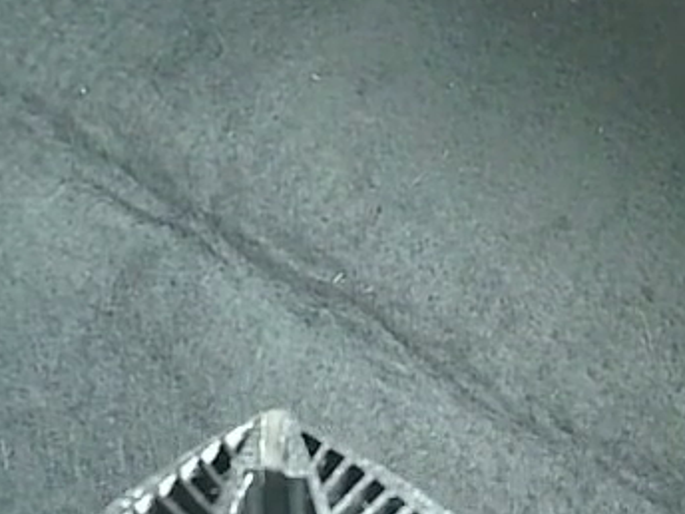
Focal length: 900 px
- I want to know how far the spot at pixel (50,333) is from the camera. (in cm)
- 18 cm
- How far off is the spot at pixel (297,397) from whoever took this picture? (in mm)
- 187 mm
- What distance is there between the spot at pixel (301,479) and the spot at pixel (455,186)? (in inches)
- 5 in
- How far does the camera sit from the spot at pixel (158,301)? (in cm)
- 19 cm
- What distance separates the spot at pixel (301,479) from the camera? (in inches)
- 4 in
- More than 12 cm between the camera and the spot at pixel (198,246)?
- yes
